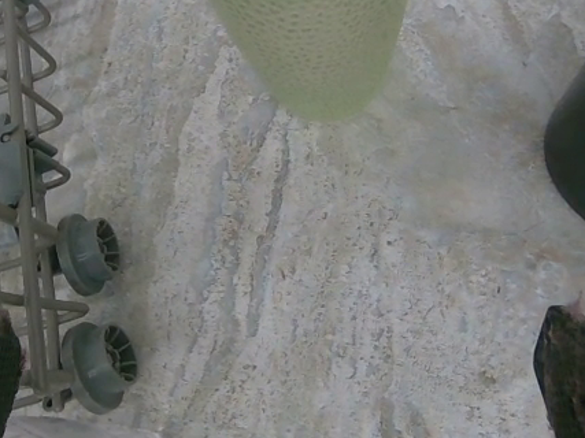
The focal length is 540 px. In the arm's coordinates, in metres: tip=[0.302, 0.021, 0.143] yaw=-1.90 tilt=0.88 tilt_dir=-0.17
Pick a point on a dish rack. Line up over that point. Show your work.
Dish rack: at (0, 163)
Spot straight below the gripper: (339, 359)
Gap right in the image ≈ -0.108 m
Gap up in the image ≈ 0.062 m
Image right, in the arm's axes = (cos(yaw), sin(yaw)) = (cos(-1.90), sin(-1.90)) = (-0.323, -0.946)
Image up, in the arm's axes = (-sin(yaw), cos(yaw)) = (0.946, -0.323)
Move = gap right · image right + gap up · image up = -0.108 · (-0.323, -0.946) + 0.062 · (0.946, -0.323) = (0.094, 0.082) m
Target = tip + move = (0.302, 0.021) + (0.094, 0.082) = (0.396, 0.103) m
Length of the move = √(0.094² + 0.082²) = 0.125 m
Lined up to begin with (within 0.02 m)? 0.125 ≥ 0.02, so no
